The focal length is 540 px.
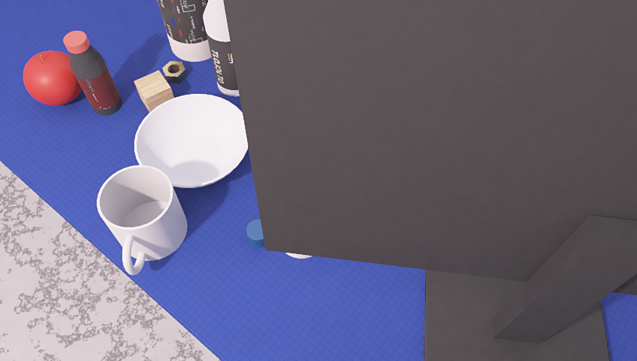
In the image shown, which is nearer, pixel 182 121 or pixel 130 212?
pixel 130 212

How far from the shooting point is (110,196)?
0.679 metres

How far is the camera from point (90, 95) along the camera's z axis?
2.600 ft

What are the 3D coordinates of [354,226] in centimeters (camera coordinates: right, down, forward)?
(3.4, 4.3, 50.5)

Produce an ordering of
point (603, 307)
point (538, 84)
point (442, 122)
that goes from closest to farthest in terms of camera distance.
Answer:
point (538, 84), point (442, 122), point (603, 307)

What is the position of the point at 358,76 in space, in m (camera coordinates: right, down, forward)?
(0.025, -0.064, 0.332)

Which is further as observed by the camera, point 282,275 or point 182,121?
point 182,121

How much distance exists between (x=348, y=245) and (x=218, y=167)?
1.007ft

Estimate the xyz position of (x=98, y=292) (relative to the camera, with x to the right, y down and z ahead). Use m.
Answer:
(-0.654, 0.331, 1.595)

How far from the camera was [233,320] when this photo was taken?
2.190ft

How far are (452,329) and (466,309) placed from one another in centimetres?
3.3

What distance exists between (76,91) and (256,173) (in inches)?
19.83

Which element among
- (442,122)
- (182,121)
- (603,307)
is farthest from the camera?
(182,121)

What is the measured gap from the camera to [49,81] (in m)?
0.782

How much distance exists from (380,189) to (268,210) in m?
0.114

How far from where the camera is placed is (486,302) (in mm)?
673

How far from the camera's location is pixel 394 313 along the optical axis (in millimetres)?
674

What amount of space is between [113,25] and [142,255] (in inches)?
18.18

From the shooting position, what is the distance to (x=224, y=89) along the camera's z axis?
84.7 cm

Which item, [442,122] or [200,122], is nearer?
[442,122]

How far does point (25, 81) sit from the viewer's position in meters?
0.792

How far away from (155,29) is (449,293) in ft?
2.143

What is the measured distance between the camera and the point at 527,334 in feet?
2.045
